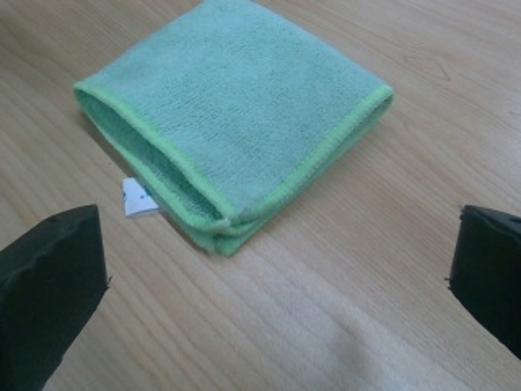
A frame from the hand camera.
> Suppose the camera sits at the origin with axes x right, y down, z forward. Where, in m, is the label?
(-0.052, 0.001, 0.172)
